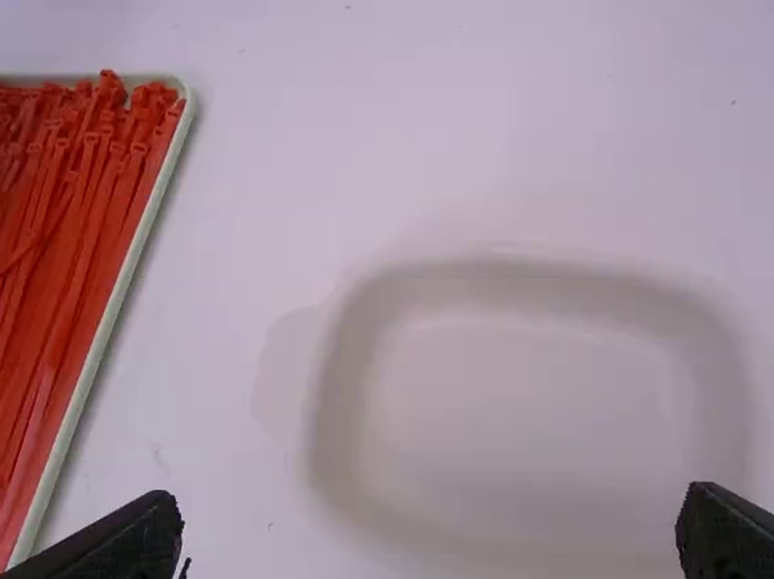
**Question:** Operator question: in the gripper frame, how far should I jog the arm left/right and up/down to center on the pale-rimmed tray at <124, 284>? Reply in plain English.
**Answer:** In the gripper frame, pointing the fingers straight at the pale-rimmed tray at <124, 284> calls for a shift of 7.2 inches to the left and 1.6 inches down.

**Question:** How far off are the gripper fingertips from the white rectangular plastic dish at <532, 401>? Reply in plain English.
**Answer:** I estimate 6.6 inches.

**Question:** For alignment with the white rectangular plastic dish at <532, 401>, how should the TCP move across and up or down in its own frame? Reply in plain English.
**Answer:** Go 1.9 inches to the right and 2.8 inches down.

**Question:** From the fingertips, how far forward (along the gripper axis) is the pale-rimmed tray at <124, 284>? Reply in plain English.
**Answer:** About 8.6 inches.

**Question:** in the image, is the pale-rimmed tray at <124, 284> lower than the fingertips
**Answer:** No.

